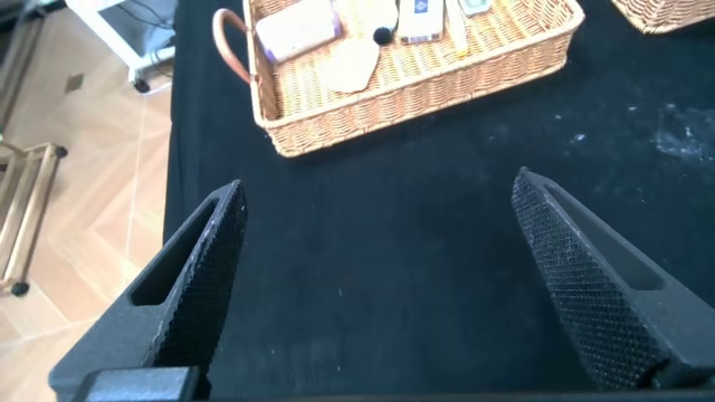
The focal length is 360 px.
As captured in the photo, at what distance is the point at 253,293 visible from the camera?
16.24 inches

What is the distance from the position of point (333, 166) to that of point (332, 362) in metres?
0.231

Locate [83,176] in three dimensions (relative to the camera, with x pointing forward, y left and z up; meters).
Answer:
(1.710, 1.278, 0.109)

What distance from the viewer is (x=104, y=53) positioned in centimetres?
218.6

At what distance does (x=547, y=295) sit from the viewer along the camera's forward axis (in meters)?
0.340

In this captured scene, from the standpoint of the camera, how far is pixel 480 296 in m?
0.354

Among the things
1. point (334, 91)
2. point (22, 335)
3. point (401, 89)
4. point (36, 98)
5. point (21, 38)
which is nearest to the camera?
point (401, 89)

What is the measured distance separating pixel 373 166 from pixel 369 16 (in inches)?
10.81

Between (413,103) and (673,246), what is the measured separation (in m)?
0.299

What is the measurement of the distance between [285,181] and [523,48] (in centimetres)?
32.5

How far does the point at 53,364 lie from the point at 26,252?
0.564 meters

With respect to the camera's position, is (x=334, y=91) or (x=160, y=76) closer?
(x=334, y=91)

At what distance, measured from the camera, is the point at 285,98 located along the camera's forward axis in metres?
0.538

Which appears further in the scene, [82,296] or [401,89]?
[82,296]

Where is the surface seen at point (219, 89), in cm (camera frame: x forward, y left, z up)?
(58.5, 21.3, 17.9)

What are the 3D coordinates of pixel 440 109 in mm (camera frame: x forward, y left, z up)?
(468, -117, 117)

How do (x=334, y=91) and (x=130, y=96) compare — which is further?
(x=130, y=96)

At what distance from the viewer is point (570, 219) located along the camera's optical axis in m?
0.094

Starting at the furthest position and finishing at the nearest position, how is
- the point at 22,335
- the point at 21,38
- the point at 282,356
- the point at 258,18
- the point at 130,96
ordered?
the point at 21,38, the point at 130,96, the point at 22,335, the point at 258,18, the point at 282,356

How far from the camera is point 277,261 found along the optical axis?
16.66 inches

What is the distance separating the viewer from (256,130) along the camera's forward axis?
52.7cm

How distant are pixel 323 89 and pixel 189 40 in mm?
325

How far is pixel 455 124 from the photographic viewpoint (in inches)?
17.83
